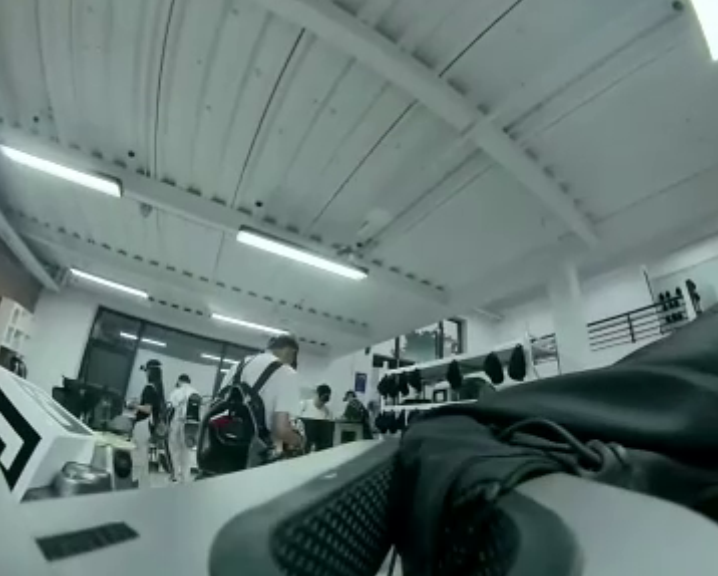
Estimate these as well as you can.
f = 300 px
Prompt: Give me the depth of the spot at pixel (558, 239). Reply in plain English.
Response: The distance from the camera to the spot at pixel (558, 239) is 2.532 m.

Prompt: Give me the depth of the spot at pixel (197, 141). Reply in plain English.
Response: The distance from the camera to the spot at pixel (197, 141) is 2.064 m.

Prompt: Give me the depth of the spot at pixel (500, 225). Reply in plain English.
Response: The distance from the camera to the spot at pixel (500, 225) is 2.519 m.

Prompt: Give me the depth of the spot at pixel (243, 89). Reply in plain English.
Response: The distance from the camera to the spot at pixel (243, 89) is 1.665 m.

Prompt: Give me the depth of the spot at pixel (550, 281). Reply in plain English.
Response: The distance from the camera to the spot at pixel (550, 281) is 2.515 m.

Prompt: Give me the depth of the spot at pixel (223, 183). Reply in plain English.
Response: The distance from the camera to the spot at pixel (223, 183) is 2.475 m.

